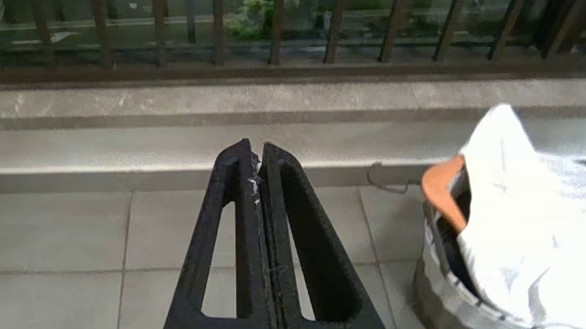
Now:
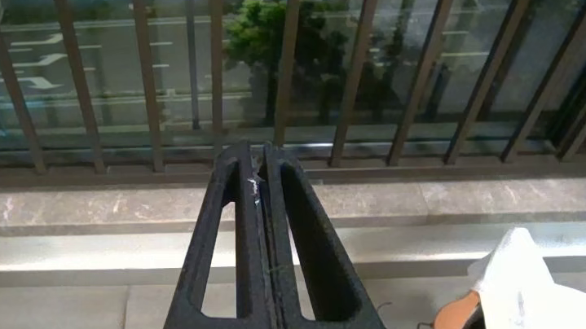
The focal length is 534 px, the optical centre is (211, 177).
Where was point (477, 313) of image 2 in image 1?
[462, 175]
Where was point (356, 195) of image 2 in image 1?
[350, 92]
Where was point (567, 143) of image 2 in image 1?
[548, 46]
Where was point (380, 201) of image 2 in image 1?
[372, 97]
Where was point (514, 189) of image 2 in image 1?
[501, 87]
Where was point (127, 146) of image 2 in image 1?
[133, 43]
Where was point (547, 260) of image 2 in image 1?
hidden
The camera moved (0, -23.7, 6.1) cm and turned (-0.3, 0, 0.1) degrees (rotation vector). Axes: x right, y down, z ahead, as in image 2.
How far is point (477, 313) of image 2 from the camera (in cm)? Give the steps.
Match in image 1: (462, 175)
Lens distortion: small
Without the rotation = (462, 175) rotated by (0.3, 0, -0.1) degrees = (462, 172)
Disparity in y = 172 - 313 = -141 px
Pixels from centre = 172 - 177 = -5 px
Depth = (focal length * move down - pixels from centre * move ahead) / disparity = (534 * (-23.7) - (-5) * 6.1) / (-141) = (-12655.8 - (-30.5)) / (-141) = -12625.3 / (-141) = 89.5 cm
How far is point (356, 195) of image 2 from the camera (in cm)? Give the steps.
Match in image 1: (350, 92)
Lens distortion: small
Without the rotation = (350, 92) rotated by (0.3, 0, -0.1) degrees = (350, 89)
Disparity in y = 89 - 195 = -106 px
Pixels from centre = 89 - 177 = -88 px
Depth = (focal length * move down - pixels from centre * move ahead) / disparity = (534 * (-23.7) - (-88) * 6.1) / (-106) = (-12655.8 - (-536.8)) / (-106) = -12119 / (-106) = 114.3 cm
